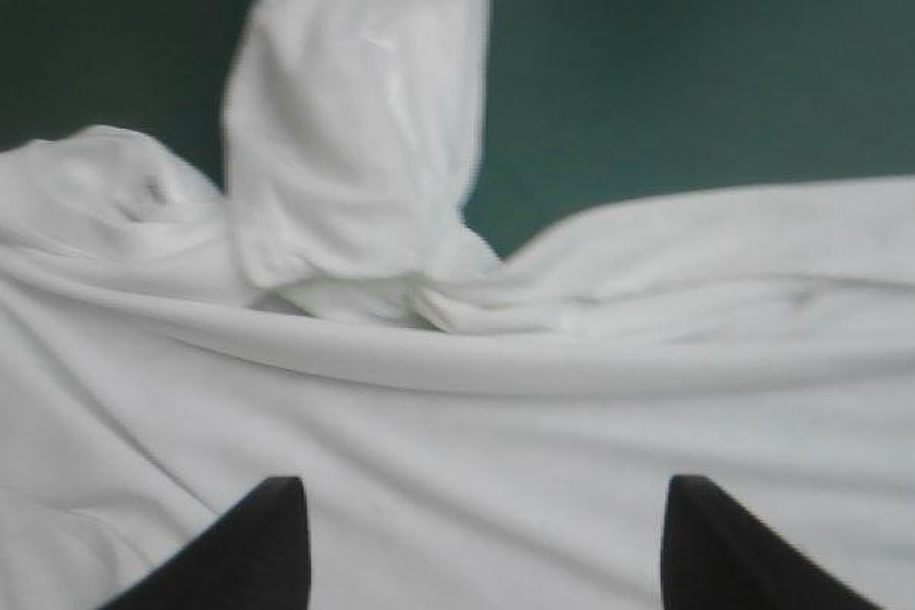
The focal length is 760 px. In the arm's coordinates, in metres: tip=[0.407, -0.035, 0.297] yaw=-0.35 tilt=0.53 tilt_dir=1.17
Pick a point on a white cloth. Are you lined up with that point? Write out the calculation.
White cloth: at (774, 341)
Going straight down, the gripper lands at: (477, 482)
Offset right in the picture ~ 0.137 m
Offset up in the picture ~ 0.059 m
Picture right, in the arm's axes = (cos(yaw), sin(yaw)) = (cos(-0.35), sin(-0.35)) = (0.939, -0.343)
Picture up, in the arm's axes = (-sin(yaw), cos(yaw)) = (0.343, 0.939)
Move = offset right * picture right + offset up * picture up = 0.137 * (0.939, -0.343) + 0.059 * (0.343, 0.939) = (0.149, 0.008) m
Goal = tip + move = (0.407, -0.035) + (0.149, 0.008) = (0.556, -0.027) m
Length of the move = sqrt(0.149**2 + 0.008**2) = 0.149 m
Lined up (within 0.02 m)? 0.149 >= 0.02, so no
